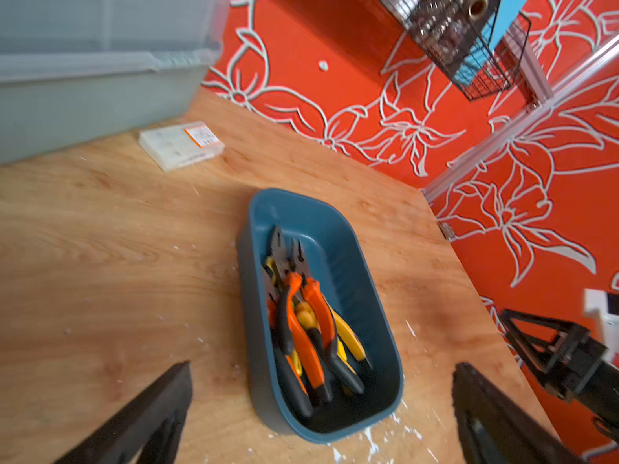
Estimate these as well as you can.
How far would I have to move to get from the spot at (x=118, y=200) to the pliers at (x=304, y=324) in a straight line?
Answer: ~22.9 cm
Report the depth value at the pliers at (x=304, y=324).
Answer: ~29.0 cm
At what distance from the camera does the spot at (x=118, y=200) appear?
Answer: ~27.6 cm
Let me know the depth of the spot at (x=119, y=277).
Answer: ~24.0 cm
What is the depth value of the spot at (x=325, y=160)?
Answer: ~59.5 cm
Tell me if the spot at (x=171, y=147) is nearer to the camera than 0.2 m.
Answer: No
